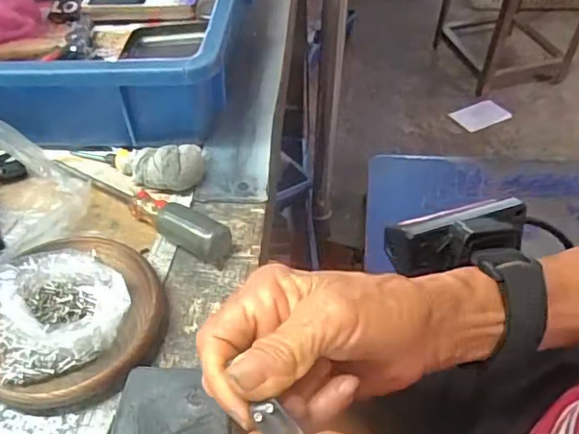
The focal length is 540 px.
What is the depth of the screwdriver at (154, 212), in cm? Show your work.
Edge pixels: (53, 160), (229, 258)
True span across the view ≈ 13.9 cm
Apparent span = sqrt((229 - 53)^2 + (258 - 160)^2) = 201 px
Distance from the camera = focal length * true span / apparent span = 540 * 13.9 / 201 = 37.3 cm
